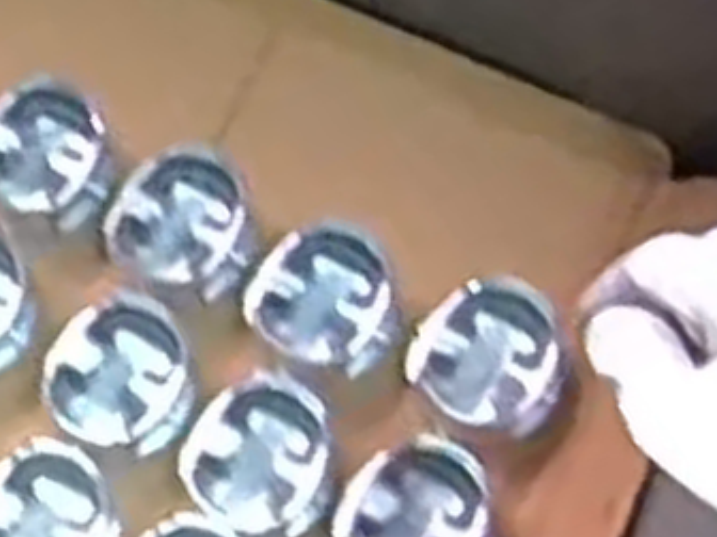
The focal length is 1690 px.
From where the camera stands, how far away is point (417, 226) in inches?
36.26

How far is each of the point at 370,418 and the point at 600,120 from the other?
8.35 inches

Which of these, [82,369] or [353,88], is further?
[353,88]

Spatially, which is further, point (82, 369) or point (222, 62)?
point (222, 62)

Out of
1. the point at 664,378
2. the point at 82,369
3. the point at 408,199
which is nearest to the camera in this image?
the point at 664,378

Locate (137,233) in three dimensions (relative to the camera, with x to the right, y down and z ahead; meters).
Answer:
(-0.115, -0.018, 0.875)

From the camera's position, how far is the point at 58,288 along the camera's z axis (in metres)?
0.876

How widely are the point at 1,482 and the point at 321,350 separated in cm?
17.8

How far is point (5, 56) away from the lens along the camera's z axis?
947mm

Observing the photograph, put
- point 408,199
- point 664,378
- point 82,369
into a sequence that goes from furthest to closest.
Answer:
point 408,199 > point 82,369 > point 664,378

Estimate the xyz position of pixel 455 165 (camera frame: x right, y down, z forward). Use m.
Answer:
(0.052, -0.056, 0.918)

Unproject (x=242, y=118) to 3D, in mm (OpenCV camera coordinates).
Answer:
(-65, -84, 938)

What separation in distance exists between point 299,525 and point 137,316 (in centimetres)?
13.3

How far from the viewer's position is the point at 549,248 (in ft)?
2.971

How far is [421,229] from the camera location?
3.020ft

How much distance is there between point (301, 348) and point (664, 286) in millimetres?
428

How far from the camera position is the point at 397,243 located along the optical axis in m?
0.926

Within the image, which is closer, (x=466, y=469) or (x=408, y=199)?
(x=466, y=469)

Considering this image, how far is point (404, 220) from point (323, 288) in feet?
0.234

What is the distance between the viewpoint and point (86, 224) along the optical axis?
87.7 cm

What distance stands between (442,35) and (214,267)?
192 mm

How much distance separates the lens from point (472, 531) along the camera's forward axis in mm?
820

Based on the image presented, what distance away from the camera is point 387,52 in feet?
3.072
